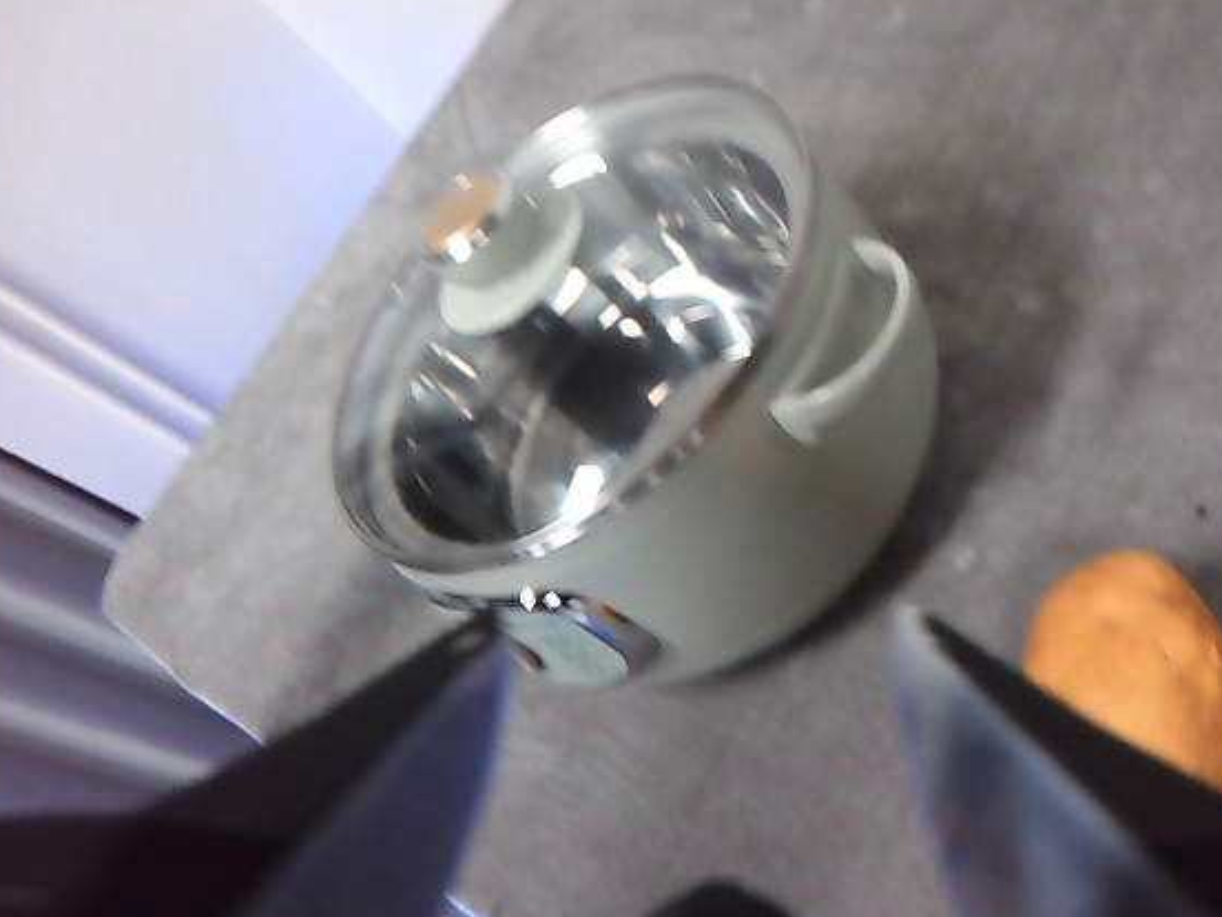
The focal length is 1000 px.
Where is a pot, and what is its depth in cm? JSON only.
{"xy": [667, 441], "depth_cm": 32.8}
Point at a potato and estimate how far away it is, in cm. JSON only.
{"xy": [1141, 663], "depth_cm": 29.3}
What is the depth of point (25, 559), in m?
1.187
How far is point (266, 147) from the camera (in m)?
1.263
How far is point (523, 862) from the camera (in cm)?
44.3
